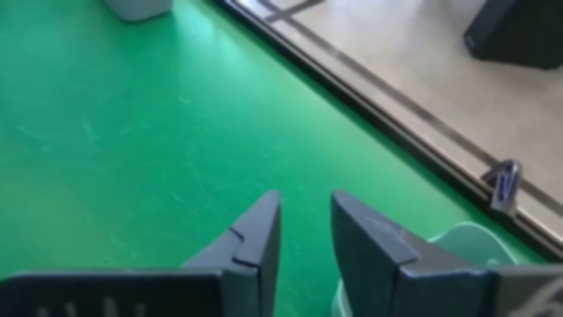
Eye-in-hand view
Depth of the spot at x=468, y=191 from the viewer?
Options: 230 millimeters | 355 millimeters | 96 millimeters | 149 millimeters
355 millimeters
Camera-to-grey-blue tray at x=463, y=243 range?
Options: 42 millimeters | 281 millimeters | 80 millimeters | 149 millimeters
281 millimeters
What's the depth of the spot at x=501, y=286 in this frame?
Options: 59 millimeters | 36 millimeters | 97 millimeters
36 millimeters
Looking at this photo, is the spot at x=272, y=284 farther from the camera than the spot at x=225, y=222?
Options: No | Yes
No
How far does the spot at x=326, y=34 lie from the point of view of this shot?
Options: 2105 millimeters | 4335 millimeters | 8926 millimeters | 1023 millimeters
2105 millimeters
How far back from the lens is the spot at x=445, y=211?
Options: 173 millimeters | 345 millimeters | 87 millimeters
345 millimeters
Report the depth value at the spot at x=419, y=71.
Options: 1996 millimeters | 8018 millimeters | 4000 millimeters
1996 millimeters
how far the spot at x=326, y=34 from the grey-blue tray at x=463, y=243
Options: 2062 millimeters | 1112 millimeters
2062 millimeters
